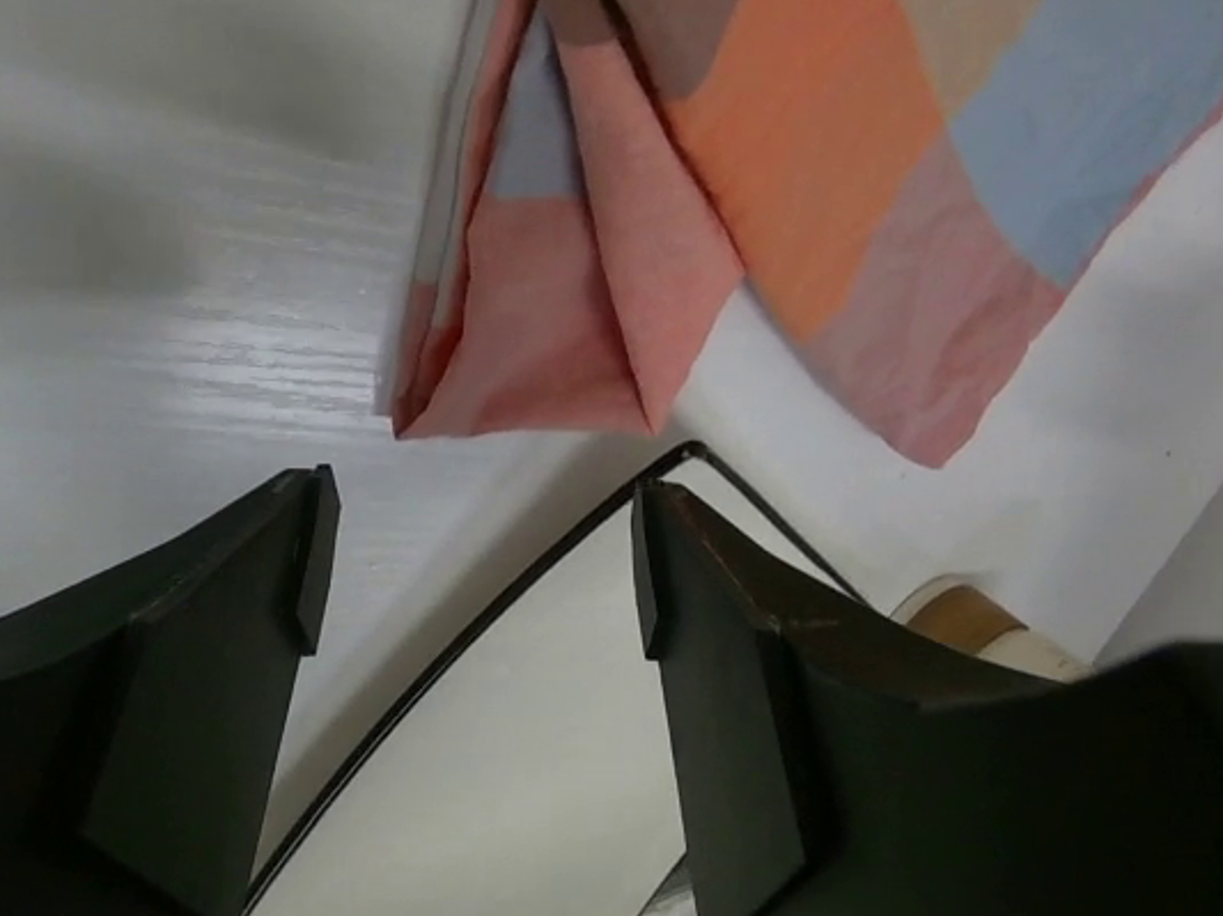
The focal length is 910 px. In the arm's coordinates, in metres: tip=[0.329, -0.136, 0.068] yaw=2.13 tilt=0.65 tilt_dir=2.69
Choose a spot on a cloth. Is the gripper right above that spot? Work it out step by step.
Cloth: at (877, 76)
Where the gripper would land: (346, 358)
Error right in the picture: about 0.131 m
Error up in the picture: about 0.045 m
Picture right, in the arm's axes = (cos(yaw), sin(yaw)) = (cos(2.13), sin(2.13)) = (-0.531, 0.848)
Picture up, in the arm's axes = (-sin(yaw), cos(yaw)) = (-0.848, -0.531)
Move = error right * picture right + error up * picture up = 0.131 * (-0.531, 0.848) + 0.045 * (-0.848, -0.531) = (-0.108, 0.087) m
Goal = tip + move = (0.329, -0.136) + (-0.108, 0.087) = (0.221, -0.049) m
Distance to move = sqrt((-0.108)^2 + 0.087^2) = 0.139 m
Lined up (within 0.02 m)? 0.139 >= 0.02, so no
